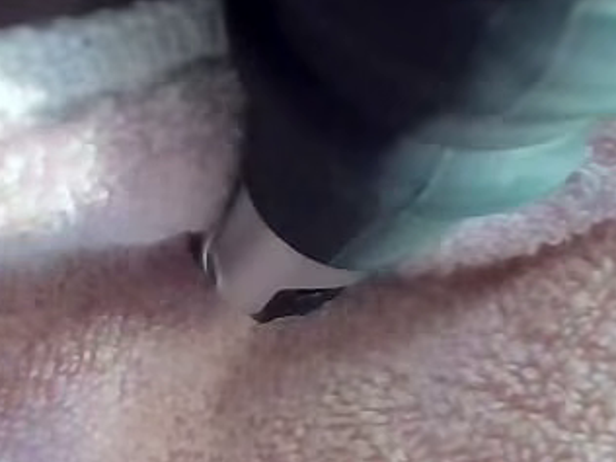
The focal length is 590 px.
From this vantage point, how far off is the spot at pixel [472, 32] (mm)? Estimated at 62 mm.
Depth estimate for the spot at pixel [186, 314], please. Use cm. Close to 9.8 cm.
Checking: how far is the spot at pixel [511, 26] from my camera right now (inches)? Its depth is about 2.4 in.
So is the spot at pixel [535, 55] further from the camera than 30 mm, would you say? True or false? True.
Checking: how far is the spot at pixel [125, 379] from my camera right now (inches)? 3.8 in.
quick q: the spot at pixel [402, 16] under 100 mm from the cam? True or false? True.
